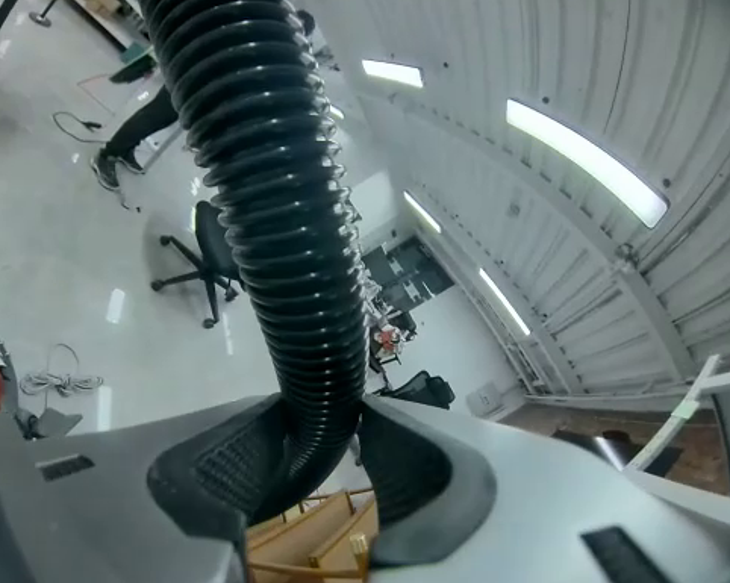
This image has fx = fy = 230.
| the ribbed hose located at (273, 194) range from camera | 0.2 feet |
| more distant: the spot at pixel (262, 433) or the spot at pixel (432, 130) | The spot at pixel (432, 130) |
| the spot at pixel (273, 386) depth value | 5.0 feet |
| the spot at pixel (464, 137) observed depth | 7.4 feet |
